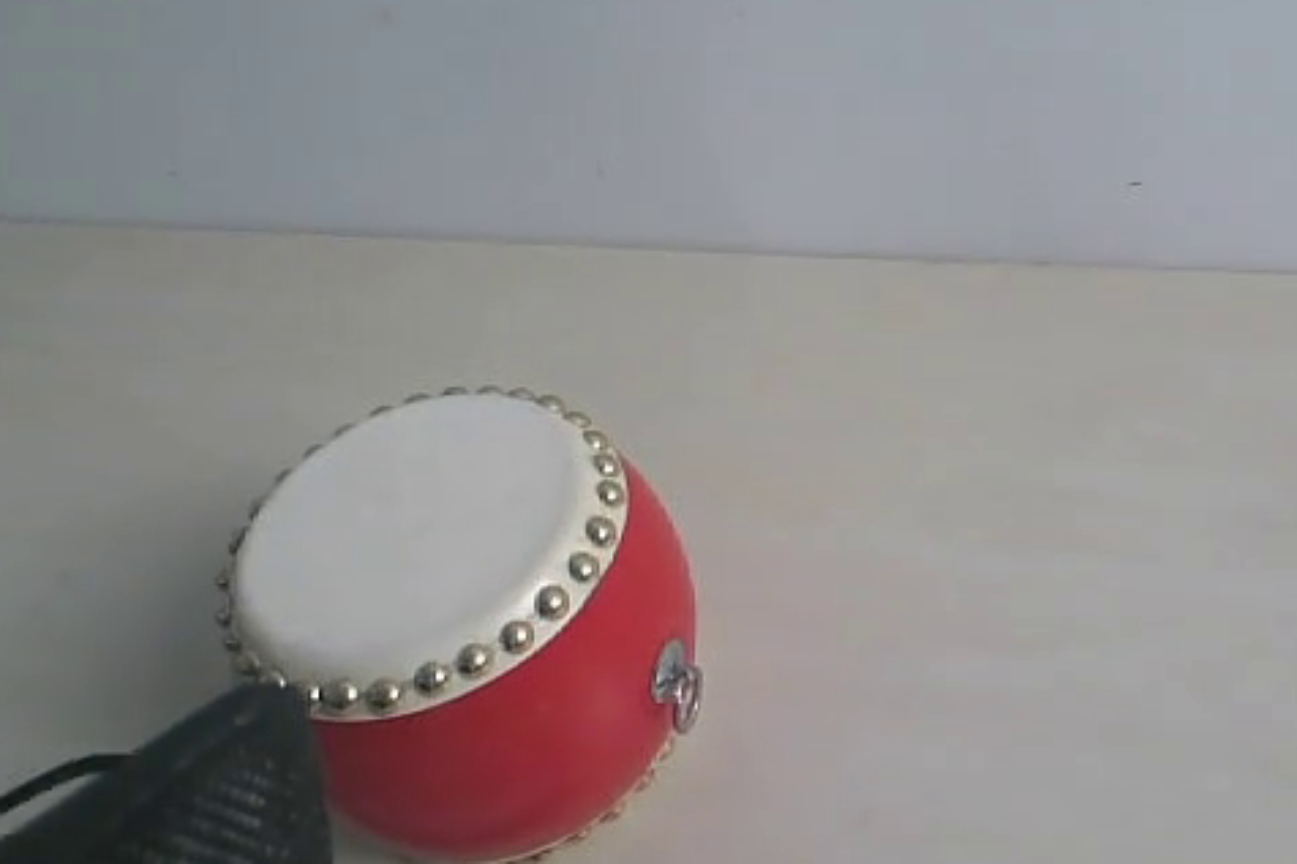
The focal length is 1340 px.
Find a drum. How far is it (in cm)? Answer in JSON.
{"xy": [464, 576], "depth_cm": 38.0}
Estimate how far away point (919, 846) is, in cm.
41.4
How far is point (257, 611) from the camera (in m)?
0.383
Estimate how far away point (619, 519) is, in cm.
40.3
